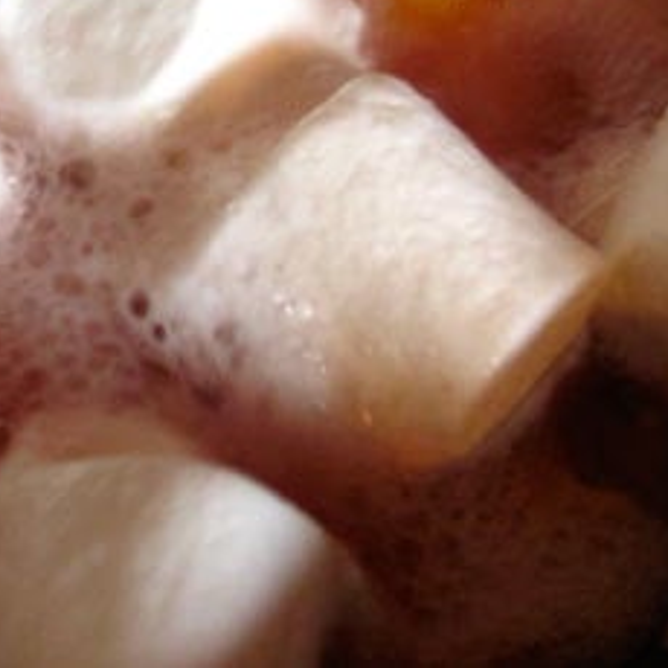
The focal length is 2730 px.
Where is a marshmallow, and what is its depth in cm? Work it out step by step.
Location: (381, 280)
Edge pixels: (167, 262), (591, 303)
Size in pixels = sqrt((591 - 167)**2 + (303 - 262)**2) = 426 px
True size ~ 3.4 cm
Distance = focal length * true size / size in pixels = 2730 * 3.4 / 426 = 21.8 cm
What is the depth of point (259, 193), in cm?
22.0
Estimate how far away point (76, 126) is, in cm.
23.3
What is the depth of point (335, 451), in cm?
22.0
